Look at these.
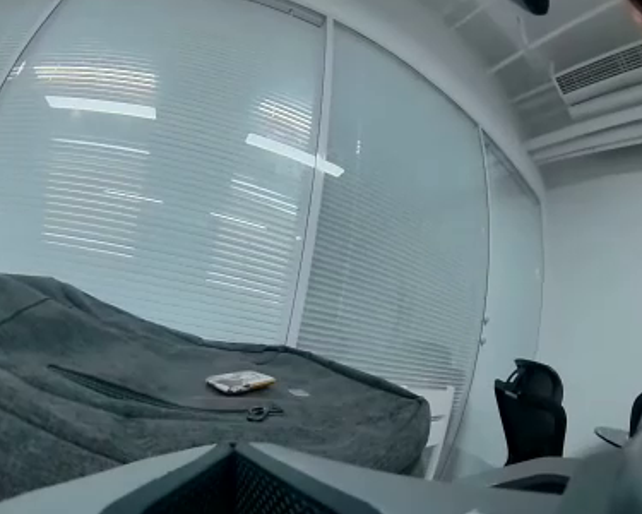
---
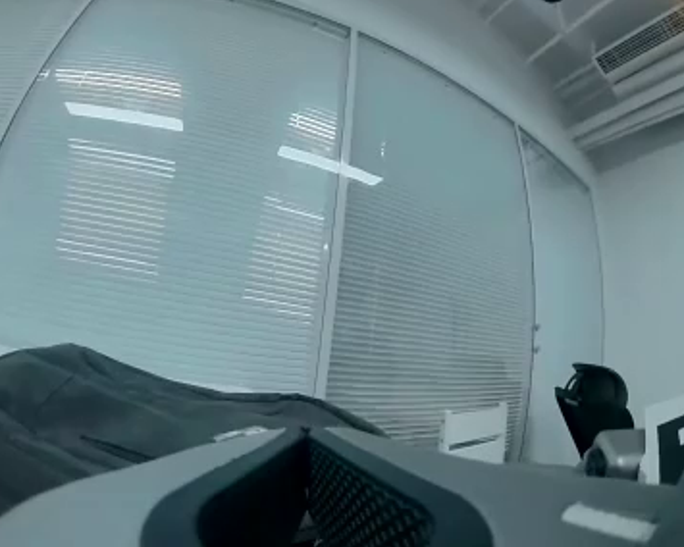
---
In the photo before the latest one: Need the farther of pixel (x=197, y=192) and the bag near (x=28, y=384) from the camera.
Pixel (x=197, y=192), it's more distant.

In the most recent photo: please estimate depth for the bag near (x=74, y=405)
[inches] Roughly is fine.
It's roughly 7 inches from the lens.

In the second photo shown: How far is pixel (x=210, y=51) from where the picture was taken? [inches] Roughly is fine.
Roughly 33 inches from the viewpoint.

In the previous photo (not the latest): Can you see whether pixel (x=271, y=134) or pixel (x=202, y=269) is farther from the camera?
I think pixel (x=271, y=134).

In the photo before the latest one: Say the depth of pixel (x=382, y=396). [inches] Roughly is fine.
10 inches.

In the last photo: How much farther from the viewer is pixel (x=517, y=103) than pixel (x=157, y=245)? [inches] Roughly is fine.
39 inches, approximately.

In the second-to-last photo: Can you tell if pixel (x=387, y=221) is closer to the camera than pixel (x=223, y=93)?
no

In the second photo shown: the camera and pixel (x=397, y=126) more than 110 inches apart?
no

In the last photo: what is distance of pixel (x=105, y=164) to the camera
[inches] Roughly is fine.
Around 26 inches.

